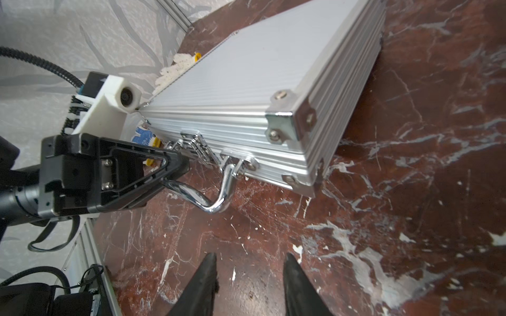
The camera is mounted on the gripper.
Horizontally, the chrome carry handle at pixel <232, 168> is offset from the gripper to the left.
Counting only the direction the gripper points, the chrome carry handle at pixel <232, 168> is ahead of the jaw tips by 2 inches.
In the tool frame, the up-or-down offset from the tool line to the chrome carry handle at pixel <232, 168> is 1 inch up.
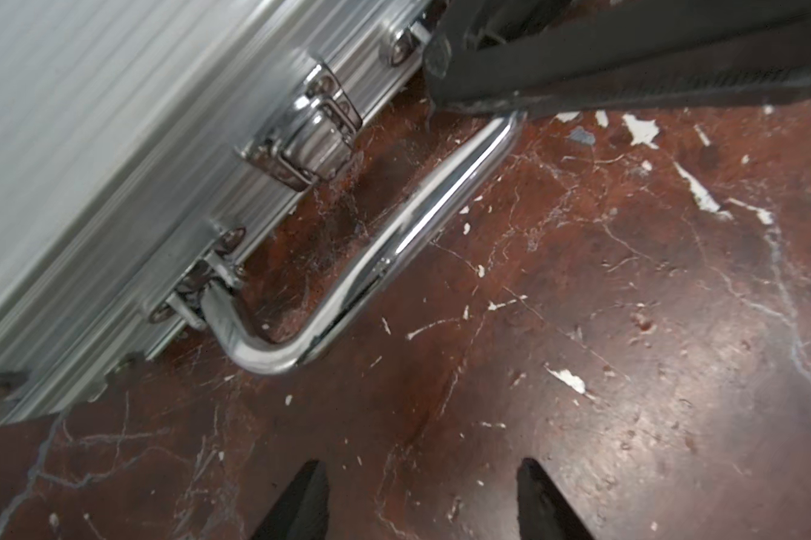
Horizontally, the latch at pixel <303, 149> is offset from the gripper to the left.
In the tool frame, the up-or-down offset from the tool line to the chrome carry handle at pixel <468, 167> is 2 inches up.
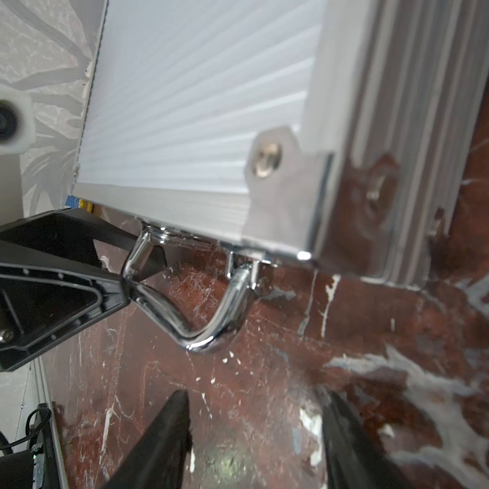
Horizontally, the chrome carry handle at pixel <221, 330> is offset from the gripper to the left.
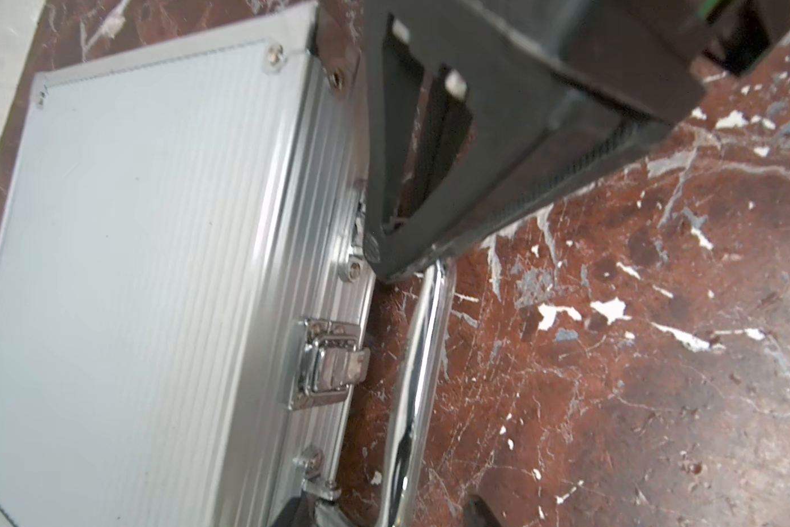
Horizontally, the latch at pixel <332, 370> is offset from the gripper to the left.
